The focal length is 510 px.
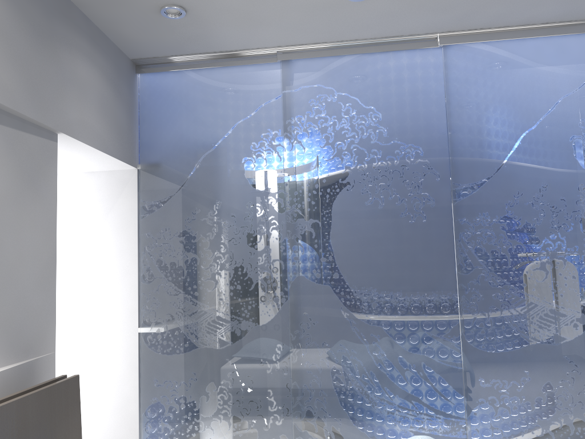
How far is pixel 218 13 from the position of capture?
2929 mm

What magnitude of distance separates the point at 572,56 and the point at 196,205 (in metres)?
2.60

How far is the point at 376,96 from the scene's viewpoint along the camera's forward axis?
3.34 m

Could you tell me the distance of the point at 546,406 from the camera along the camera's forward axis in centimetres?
302

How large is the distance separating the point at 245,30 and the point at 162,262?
161 cm

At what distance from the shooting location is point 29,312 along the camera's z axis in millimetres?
2322

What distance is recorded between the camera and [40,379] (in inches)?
92.6

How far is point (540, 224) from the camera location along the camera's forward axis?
10.2 ft

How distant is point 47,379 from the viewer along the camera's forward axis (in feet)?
7.91

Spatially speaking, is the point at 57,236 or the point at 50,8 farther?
the point at 57,236

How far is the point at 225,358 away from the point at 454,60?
2.44 meters

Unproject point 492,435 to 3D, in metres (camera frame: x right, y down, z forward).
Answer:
(1.20, 1.30, 3.05)

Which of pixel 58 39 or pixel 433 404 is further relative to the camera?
pixel 433 404

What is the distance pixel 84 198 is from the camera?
11.8 ft

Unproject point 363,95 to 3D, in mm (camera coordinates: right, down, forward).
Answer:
(467, -819, 3354)

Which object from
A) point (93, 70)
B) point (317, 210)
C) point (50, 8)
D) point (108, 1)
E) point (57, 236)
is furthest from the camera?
point (57, 236)

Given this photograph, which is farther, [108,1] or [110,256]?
[110,256]

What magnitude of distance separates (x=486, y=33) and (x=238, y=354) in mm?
2628

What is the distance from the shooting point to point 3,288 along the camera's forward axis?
7.08 feet

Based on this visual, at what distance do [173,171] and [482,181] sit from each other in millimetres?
2039

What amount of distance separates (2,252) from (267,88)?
1977mm

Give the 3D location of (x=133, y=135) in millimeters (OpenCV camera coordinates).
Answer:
(-1102, -580, 3511)

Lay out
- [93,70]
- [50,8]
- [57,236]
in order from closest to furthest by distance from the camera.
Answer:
[50,8] < [93,70] < [57,236]
